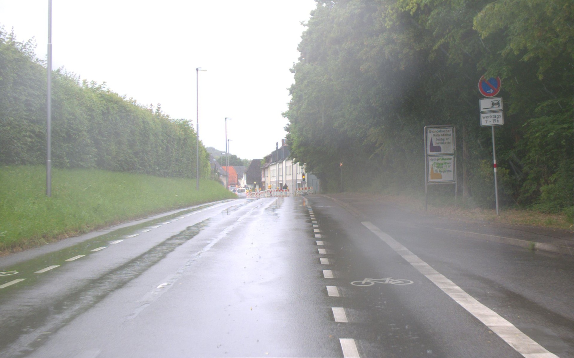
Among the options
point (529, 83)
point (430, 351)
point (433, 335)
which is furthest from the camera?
point (529, 83)

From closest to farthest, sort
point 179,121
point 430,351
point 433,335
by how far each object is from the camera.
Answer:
1. point 430,351
2. point 433,335
3. point 179,121

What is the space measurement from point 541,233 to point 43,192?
11917 millimetres

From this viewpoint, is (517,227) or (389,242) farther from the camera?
(517,227)

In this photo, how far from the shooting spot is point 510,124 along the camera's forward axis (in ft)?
81.5

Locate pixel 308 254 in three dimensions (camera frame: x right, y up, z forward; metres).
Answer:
(0.40, -1.33, 17.23)

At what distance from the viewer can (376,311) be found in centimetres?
1066

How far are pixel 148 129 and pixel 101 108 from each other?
40.2 feet

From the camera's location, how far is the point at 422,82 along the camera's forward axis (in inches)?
1168

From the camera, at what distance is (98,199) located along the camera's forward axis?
28.5 metres

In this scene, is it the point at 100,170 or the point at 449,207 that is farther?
the point at 100,170

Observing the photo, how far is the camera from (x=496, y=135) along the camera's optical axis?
26.6m

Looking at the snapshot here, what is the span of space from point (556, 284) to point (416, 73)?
58.1 ft

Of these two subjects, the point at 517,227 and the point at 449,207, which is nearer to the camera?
the point at 517,227

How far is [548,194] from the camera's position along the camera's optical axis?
2664 centimetres

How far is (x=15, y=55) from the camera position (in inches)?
1052

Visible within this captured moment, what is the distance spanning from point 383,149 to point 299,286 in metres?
39.7

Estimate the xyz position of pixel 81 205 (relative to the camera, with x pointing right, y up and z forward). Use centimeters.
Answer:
(-501, -75, 2523)

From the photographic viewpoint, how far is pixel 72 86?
35.9 m

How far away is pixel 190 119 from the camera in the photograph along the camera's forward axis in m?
76.4

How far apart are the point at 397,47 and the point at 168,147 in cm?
3778

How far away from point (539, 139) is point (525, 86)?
458 centimetres

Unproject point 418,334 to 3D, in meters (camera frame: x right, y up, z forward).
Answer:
(1.20, -1.43, 9.24)
